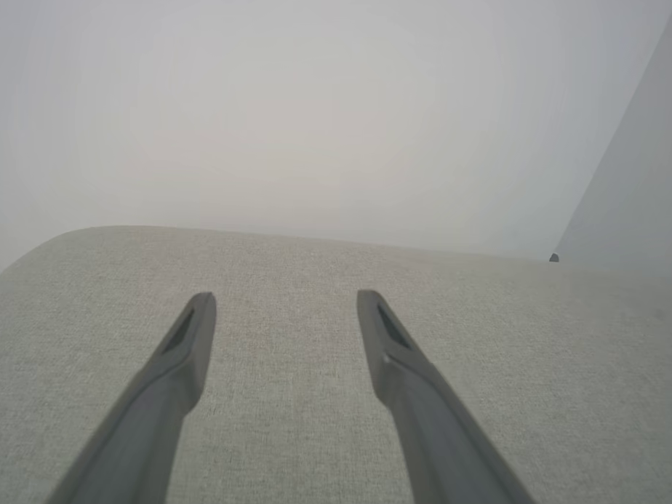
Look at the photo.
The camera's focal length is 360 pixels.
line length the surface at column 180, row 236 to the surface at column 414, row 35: 48.3 cm
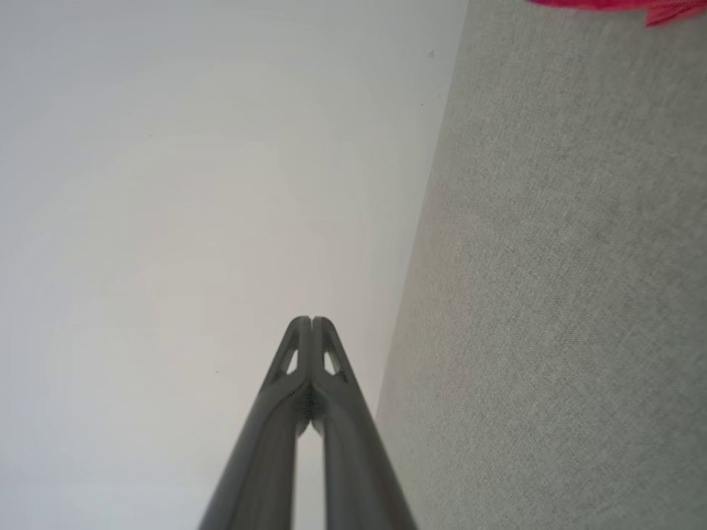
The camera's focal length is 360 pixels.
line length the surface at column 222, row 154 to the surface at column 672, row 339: 49.4 cm
